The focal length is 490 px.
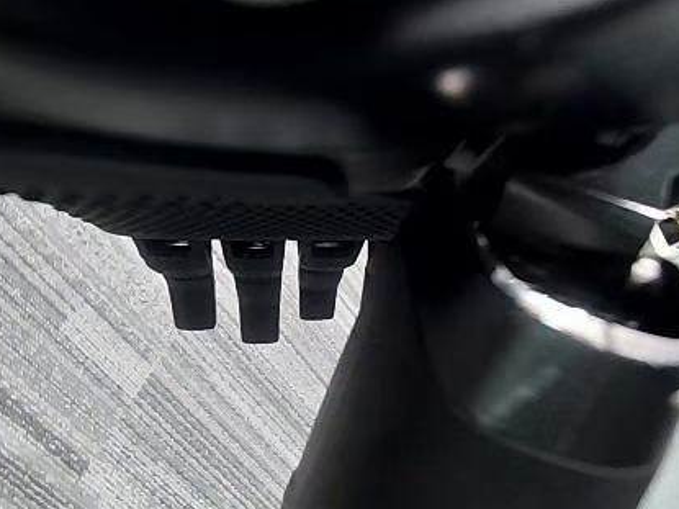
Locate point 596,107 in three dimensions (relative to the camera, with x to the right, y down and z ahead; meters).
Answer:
(0.028, -0.016, 0.056)

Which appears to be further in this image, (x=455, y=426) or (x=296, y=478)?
(x=296, y=478)

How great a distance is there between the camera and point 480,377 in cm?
5.1

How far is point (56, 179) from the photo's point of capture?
60mm

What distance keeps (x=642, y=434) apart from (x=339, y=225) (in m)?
0.049

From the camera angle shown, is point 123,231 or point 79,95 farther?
point 123,231

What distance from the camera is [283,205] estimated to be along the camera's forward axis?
0.072m

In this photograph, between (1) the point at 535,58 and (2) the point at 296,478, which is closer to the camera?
(1) the point at 535,58

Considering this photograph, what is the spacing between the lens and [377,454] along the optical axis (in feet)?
0.196

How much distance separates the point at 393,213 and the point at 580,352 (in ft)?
0.115

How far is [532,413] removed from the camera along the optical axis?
1.95 inches

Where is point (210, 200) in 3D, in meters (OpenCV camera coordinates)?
(-0.019, -0.008, 0.073)

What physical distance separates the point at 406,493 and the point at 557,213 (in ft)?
0.122

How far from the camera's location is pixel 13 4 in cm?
4.5

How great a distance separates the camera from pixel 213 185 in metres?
0.062

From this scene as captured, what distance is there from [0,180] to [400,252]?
49mm

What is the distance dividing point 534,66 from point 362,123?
0.057 feet

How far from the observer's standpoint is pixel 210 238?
89 mm

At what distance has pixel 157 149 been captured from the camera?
0.056 m

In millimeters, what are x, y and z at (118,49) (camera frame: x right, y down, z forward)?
(-21, -19, 48)

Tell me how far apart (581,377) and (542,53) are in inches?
1.24
